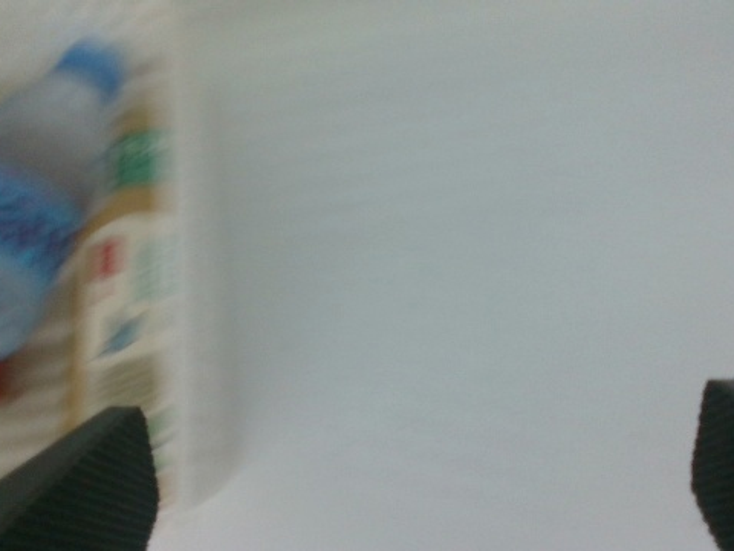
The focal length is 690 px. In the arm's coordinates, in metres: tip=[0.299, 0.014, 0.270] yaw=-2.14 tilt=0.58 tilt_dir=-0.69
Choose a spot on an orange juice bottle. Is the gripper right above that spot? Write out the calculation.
Orange juice bottle: at (126, 299)
Going straight down, the gripper lands at: (370, 436)
Gap right in the picture ≈ -0.122 m
Gap up in the picture ≈ 0.072 m
Picture right, in the arm's axes = (cos(yaw), sin(yaw)) = (cos(-2.14), sin(-2.14)) = (-0.539, -0.842)
Picture up, in the arm's axes = (-sin(yaw), cos(yaw)) = (0.842, -0.539)
Move = gap right × picture right + gap up × picture up = -0.122 × (-0.539, -0.842) + 0.072 × (0.842, -0.539) = (0.126, 0.064) m
Goal = tip + move = (0.299, 0.014) + (0.126, 0.064) = (0.425, 0.078) m
Distance to move = √(0.126² + 0.064²) = 0.141 m
Lined up (within 0.02 m)? 0.141 ≥ 0.02, so no
